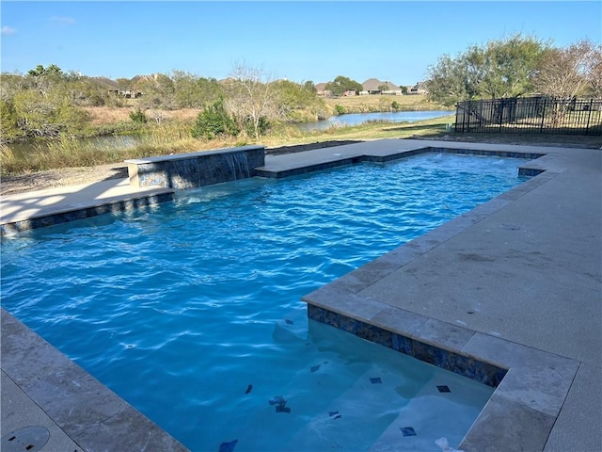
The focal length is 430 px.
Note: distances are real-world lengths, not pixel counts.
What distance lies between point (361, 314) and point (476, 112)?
1810 cm

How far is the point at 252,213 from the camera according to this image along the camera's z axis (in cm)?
771

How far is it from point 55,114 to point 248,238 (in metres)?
17.9

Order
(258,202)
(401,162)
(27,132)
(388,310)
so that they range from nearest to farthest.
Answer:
1. (388,310)
2. (258,202)
3. (401,162)
4. (27,132)

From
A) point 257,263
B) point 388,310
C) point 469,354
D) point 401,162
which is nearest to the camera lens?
point 469,354

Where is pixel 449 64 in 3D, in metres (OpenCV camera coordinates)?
(8.38, -9.13, 24.45)

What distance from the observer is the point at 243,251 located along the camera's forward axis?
229 inches

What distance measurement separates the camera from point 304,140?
693 inches

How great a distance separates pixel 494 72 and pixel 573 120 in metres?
5.06

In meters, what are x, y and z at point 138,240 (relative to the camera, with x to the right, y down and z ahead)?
(-2.41, 0.22, 6.41)

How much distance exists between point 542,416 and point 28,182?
11133 millimetres

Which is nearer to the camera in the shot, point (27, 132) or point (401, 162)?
point (401, 162)

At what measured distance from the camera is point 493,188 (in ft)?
28.4

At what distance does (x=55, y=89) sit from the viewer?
2531 cm

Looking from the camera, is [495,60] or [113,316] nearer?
[113,316]

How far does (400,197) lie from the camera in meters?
8.31

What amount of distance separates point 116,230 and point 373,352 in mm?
5136

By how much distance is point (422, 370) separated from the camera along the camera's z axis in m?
3.04

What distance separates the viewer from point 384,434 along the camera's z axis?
2.58 meters

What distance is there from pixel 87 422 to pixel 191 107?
4175 centimetres

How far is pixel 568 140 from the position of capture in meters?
14.4

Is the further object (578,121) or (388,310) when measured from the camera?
(578,121)

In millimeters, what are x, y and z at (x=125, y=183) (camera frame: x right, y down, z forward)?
(-3907, -953, 9625)
